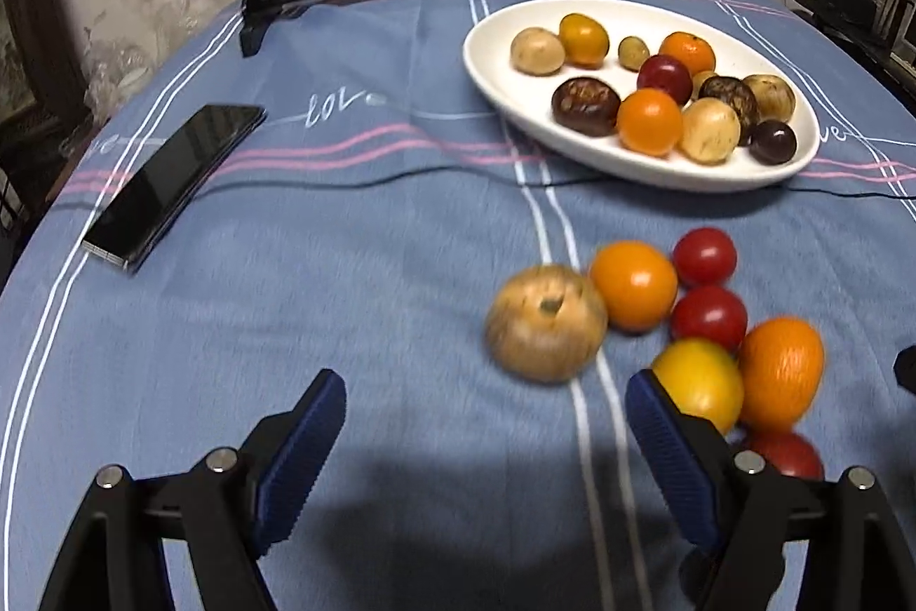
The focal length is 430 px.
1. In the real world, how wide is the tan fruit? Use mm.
41
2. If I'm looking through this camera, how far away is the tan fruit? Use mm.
146
